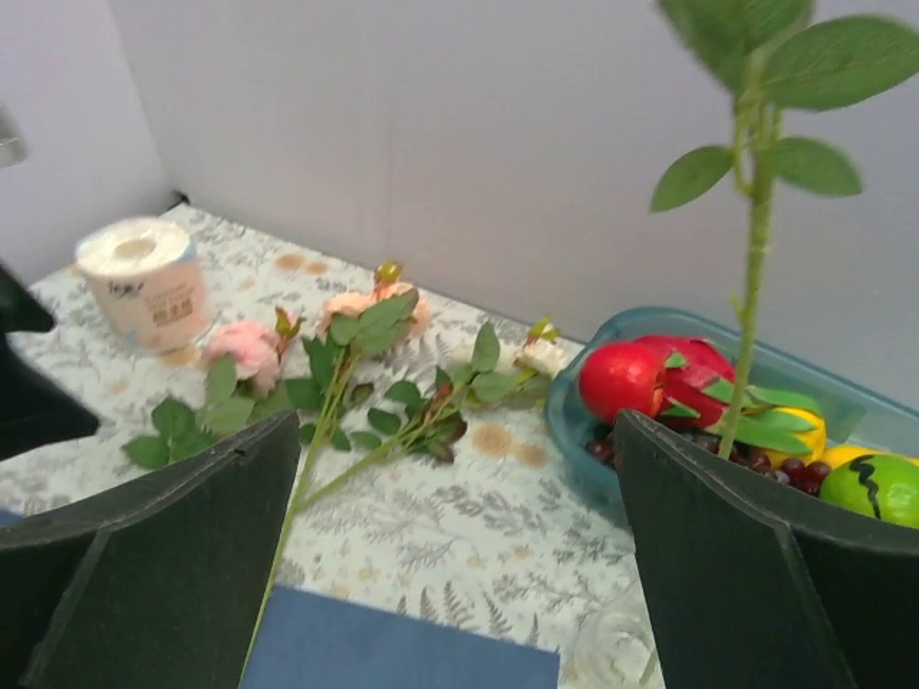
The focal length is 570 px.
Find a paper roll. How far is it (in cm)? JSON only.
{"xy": [138, 264], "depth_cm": 55.6}
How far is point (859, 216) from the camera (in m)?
0.481
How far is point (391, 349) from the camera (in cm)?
64.4
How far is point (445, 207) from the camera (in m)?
0.670
